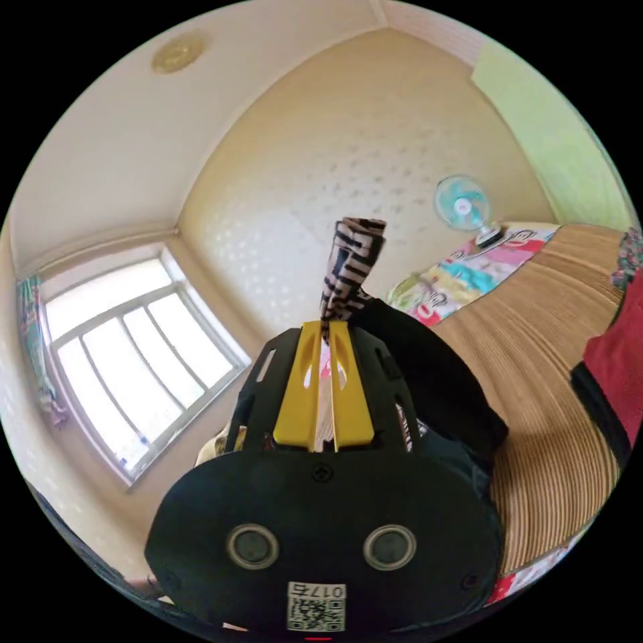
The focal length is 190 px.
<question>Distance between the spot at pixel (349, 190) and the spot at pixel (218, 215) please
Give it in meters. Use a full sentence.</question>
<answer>A string stretched from the spot at pixel (349, 190) to the spot at pixel (218, 215) would measure 1.49 m.</answer>
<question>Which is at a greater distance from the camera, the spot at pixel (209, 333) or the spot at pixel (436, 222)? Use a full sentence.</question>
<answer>As for the spot at pixel (209, 333) and the spot at pixel (436, 222), the farther away is the spot at pixel (209, 333).</answer>
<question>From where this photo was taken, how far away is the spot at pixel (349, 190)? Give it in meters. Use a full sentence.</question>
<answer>Looking through the camera, the spot at pixel (349, 190) is about 1.33 m away.</answer>
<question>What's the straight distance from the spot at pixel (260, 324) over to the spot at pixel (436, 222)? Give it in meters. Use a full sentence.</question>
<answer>The spot at pixel (436, 222) lies at a distance from the spot at pixel (260, 324) of about 2.13 m.</answer>
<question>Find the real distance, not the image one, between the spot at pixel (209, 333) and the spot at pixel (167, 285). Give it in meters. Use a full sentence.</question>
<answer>The distance of the spot at pixel (209, 333) from the spot at pixel (167, 285) is about 0.86 m.</answer>
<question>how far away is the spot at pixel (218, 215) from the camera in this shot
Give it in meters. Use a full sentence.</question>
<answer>The spot at pixel (218, 215) lies at roughly 1.74 m from the camera.</answer>
